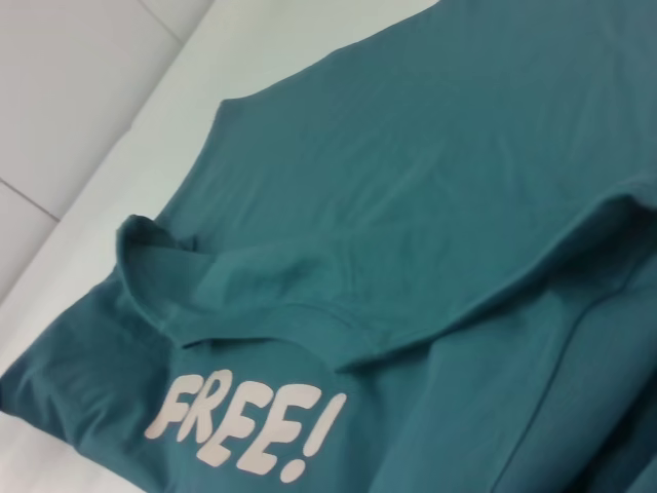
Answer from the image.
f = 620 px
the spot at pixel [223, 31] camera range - 97 cm
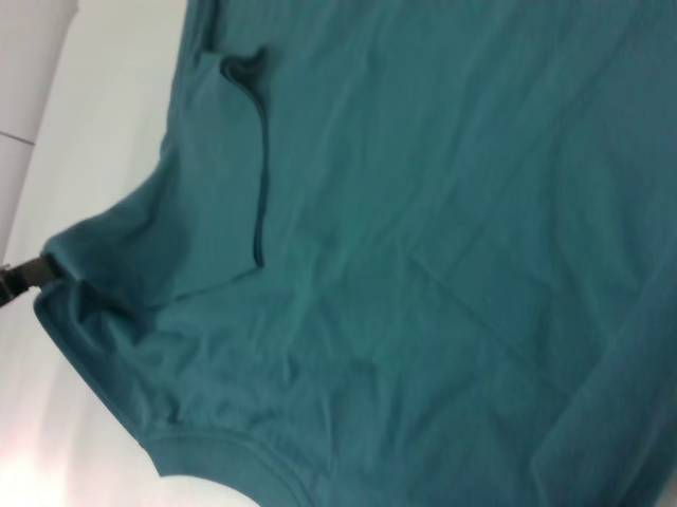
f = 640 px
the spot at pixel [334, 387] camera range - 30 cm
